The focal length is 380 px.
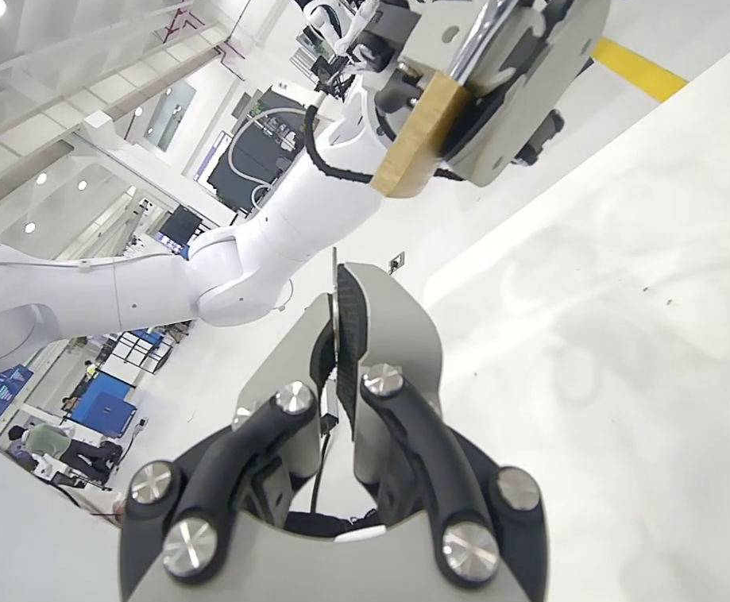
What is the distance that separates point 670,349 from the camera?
0.950ft

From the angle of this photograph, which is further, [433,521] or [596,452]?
[596,452]

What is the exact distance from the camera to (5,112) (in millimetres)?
3759

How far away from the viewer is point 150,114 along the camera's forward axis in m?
5.178

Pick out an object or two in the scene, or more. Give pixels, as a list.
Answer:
- steel shackle [496,17]

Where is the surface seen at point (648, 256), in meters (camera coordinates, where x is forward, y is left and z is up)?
(0.341, -0.243, 0.038)

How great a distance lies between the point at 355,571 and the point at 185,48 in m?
7.325

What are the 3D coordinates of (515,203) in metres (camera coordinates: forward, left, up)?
(1.785, -0.695, 0.445)

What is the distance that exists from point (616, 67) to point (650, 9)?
13.97 inches

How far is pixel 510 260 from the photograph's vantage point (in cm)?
47.5

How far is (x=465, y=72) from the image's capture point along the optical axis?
0.160 metres

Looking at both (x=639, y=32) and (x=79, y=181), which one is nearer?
(x=639, y=32)

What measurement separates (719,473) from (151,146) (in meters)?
6.552

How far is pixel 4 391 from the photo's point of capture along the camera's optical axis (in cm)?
368.3

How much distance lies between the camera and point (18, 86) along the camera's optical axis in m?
3.729

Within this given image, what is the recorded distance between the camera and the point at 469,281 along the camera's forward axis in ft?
1.690

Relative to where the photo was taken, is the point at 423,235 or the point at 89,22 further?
the point at 89,22

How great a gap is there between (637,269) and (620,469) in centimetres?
17.0
